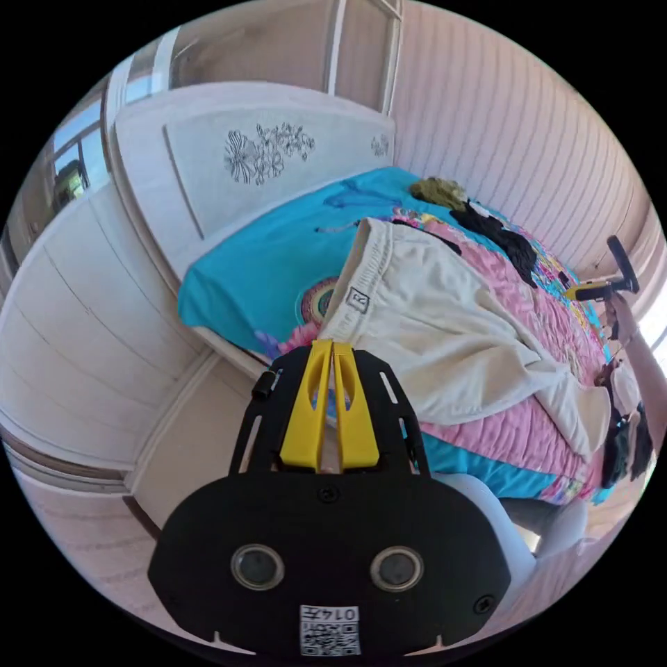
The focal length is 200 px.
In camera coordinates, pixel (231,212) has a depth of 18.3 inches.
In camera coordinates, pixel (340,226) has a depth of 24.8 inches.
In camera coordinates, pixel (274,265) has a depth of 18.9 inches.
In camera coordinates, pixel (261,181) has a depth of 19.0 inches.
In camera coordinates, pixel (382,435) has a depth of 2.7 inches.
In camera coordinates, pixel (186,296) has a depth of 17.9 inches.
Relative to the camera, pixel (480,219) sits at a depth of 32.5 inches.
